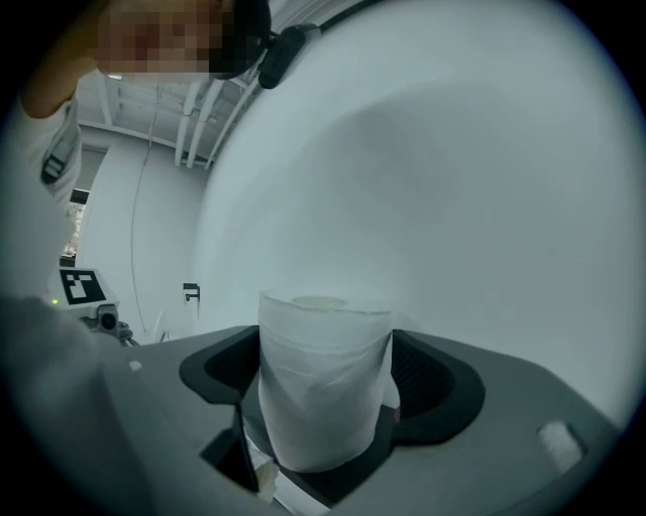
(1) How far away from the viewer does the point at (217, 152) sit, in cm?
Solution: Depth: 150.3 cm.
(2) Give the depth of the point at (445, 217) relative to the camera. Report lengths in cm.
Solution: 9.1 cm.
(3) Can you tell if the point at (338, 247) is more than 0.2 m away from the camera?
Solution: Nope.
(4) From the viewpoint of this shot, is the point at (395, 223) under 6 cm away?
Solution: Nope.
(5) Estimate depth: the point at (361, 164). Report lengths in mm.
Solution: I'd say 142 mm.
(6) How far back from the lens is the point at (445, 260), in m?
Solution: Around 0.089 m.
